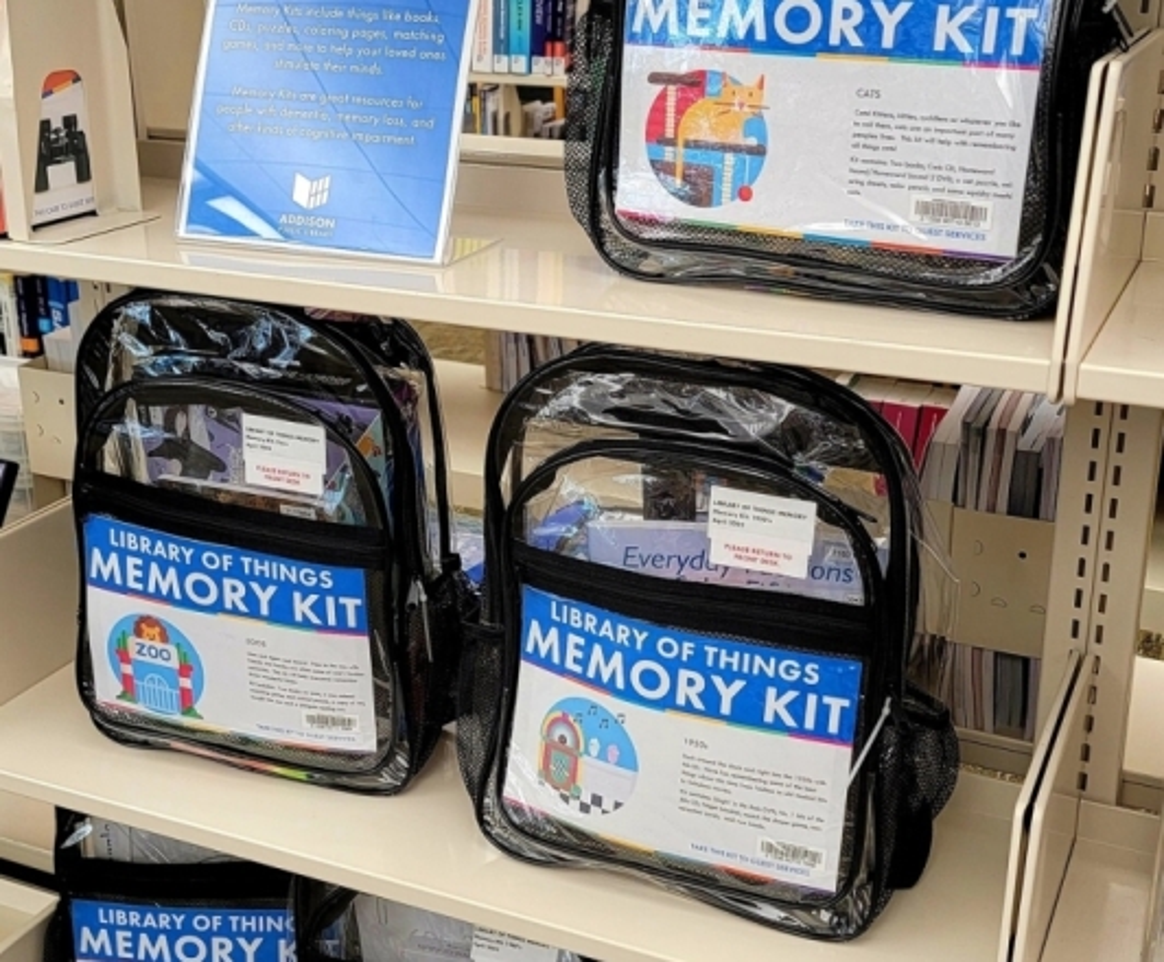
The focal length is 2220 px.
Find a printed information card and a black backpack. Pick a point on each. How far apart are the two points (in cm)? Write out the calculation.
Printed information card: pixel (683, 740), depth ≈ 171.5 cm
Black backpack: pixel (703, 637), depth ≈ 168.9 cm
Offset in the image plane ≈ 8.3 cm
Depth offset = 171.5 - 168.9 = 2.6 cm
Total distance = √(offset in the image plane² + depth offset²) = √(8.3² + 2.6²) = 8.7 cm
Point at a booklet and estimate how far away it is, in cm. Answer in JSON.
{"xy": [699, 565], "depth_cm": 170.1}
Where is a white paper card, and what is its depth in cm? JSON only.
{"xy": [760, 532], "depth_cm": 166.9}
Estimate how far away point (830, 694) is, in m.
1.664
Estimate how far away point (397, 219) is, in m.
1.683
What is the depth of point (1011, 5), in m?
1.472
